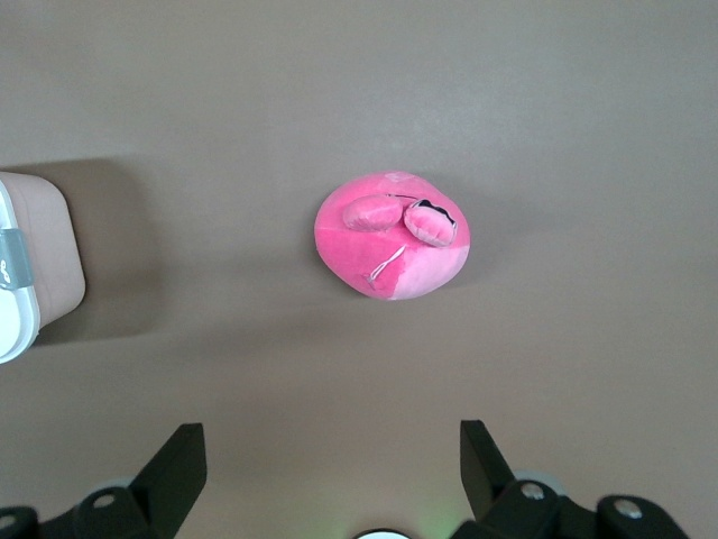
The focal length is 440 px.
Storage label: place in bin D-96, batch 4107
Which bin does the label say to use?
Bin D-96

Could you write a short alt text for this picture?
A robot gripper's view of a pink plush toy on a plain grey surface, with part of a pale container at the left edge.

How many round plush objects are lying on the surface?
There is one round plush object.

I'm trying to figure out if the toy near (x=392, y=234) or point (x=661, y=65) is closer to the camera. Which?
the toy near (x=392, y=234)

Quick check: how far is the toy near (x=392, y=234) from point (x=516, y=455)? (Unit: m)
0.444 meters

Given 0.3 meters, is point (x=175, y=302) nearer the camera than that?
no

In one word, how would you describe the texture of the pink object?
Plush

